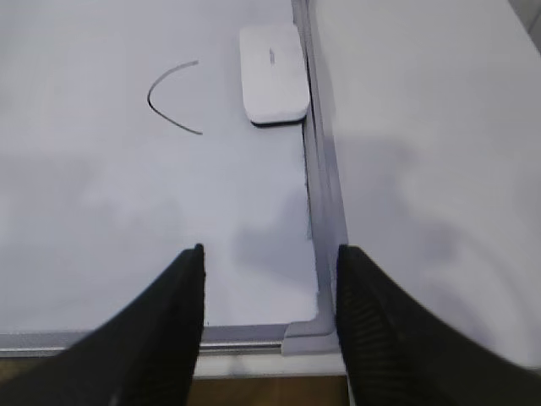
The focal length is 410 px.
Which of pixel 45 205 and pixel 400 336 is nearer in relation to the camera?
pixel 400 336

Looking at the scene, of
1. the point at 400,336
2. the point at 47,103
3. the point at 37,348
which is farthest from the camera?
the point at 47,103

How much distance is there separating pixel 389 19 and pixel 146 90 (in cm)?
29.0

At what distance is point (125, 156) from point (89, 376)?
0.35m

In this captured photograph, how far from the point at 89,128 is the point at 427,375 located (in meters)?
0.41

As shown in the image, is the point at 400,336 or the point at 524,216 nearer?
the point at 400,336

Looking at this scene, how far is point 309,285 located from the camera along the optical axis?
0.31 m

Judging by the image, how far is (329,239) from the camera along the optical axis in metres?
0.34

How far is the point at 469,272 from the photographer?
1.054 ft

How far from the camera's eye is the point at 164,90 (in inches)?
16.92

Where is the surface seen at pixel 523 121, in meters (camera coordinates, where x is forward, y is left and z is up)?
(0.402, -0.241, 0.064)

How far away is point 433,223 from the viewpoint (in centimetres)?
34.5

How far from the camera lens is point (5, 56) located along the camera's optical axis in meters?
0.47

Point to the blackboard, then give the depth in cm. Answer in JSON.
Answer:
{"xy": [153, 238], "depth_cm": 34.1}

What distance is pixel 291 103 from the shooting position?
37.5 cm

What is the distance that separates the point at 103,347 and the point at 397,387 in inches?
2.02

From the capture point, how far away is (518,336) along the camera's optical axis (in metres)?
0.29

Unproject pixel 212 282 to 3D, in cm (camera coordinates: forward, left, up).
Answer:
(31.9, 4.6, -7.3)
